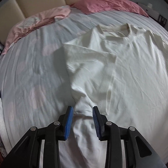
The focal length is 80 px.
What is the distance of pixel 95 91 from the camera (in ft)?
0.589

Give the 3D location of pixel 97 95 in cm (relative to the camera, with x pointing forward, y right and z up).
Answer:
(17.5, 3.0, -2.6)

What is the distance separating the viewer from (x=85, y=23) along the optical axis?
12.78 inches

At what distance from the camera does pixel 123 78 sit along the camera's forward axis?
7.32 inches

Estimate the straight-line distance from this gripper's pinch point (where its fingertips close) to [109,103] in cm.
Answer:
7.2

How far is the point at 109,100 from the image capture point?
170 millimetres

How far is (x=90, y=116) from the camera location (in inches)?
6.08

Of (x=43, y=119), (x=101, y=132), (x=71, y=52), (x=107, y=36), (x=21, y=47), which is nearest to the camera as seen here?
(x=101, y=132)

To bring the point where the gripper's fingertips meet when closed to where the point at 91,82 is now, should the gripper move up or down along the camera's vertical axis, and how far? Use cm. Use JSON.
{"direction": "up", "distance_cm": 4.4}

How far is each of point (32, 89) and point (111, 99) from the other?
0.227m

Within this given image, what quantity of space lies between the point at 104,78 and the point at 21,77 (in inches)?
11.83

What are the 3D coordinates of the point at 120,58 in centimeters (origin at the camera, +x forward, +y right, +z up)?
(21.0, 10.9, 7.5)

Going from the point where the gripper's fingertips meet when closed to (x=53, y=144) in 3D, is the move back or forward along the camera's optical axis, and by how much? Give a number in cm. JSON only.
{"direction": "back", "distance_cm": 8.4}

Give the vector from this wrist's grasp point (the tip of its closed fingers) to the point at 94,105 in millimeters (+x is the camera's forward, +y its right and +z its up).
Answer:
(35, 25, -4)

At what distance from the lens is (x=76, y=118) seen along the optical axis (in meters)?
0.156

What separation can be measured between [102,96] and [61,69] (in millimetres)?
137

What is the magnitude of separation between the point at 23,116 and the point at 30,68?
17.2cm

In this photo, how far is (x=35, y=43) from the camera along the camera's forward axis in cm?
31.4

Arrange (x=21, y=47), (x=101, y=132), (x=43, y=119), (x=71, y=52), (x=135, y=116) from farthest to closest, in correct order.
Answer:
(x=21, y=47), (x=71, y=52), (x=43, y=119), (x=135, y=116), (x=101, y=132)

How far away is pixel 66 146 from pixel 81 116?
8.4 centimetres

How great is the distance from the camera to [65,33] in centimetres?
30.0

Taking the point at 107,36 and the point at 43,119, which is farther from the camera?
the point at 107,36

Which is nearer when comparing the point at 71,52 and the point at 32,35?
the point at 71,52

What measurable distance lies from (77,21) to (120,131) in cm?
50.1

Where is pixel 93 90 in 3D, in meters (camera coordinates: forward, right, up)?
(0.180, 0.021, -0.015)

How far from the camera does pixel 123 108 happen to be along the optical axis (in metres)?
0.158

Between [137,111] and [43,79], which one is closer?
[137,111]
